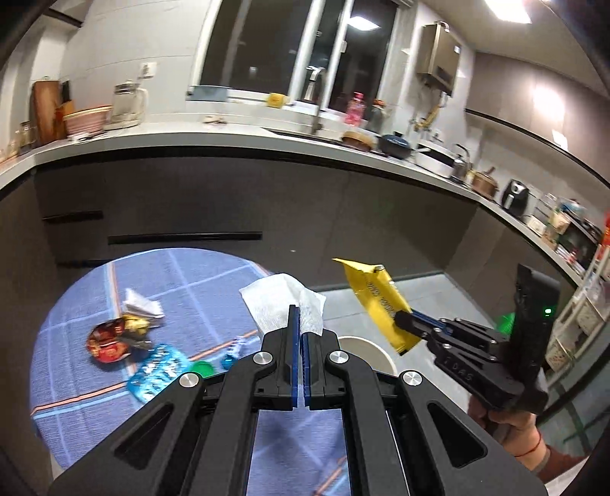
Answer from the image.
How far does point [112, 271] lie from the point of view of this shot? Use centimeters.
That's 39cm.
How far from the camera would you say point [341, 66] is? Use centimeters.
About 122cm.
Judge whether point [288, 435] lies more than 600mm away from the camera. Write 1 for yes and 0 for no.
0
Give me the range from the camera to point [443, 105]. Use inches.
Maybe 53in.
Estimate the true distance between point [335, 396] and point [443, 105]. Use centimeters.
I'd say 218cm.
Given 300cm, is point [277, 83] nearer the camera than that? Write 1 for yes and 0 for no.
1
